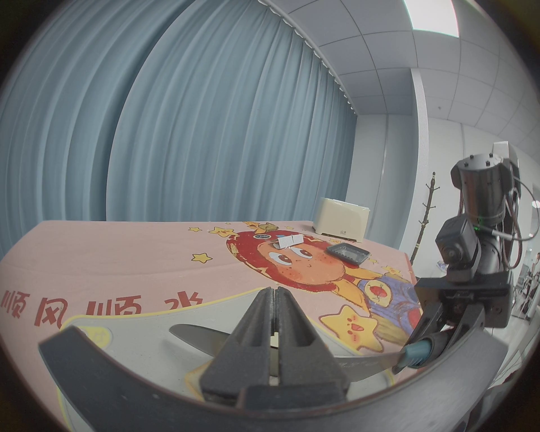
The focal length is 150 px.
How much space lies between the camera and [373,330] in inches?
5.18

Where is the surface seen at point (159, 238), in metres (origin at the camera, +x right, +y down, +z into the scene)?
(-0.240, 0.050, 0.272)

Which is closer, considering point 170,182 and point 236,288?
point 236,288

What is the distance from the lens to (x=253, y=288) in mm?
199

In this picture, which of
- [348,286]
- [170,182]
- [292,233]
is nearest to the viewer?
[348,286]

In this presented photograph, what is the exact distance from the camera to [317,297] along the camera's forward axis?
0.198 metres

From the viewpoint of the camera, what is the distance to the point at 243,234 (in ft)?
1.375

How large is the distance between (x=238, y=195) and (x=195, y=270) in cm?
94.0

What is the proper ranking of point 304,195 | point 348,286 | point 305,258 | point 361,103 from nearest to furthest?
point 348,286, point 305,258, point 304,195, point 361,103

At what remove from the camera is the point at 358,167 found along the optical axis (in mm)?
2497

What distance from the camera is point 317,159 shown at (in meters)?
1.711

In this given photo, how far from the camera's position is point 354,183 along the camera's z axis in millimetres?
2565

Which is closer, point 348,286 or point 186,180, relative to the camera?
point 348,286

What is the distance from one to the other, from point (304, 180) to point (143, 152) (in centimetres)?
148.5

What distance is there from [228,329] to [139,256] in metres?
0.193

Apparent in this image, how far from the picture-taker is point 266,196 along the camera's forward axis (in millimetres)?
1341

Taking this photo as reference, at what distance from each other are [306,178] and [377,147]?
1.911 meters

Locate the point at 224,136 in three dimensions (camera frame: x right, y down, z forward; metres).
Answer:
(-0.310, -0.543, 0.910)

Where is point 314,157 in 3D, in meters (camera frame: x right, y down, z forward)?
(0.548, -0.704, 1.672)

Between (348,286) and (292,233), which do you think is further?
(292,233)

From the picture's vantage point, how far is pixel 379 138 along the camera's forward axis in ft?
7.125

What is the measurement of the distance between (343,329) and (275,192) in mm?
1284

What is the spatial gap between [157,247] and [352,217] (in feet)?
2.187
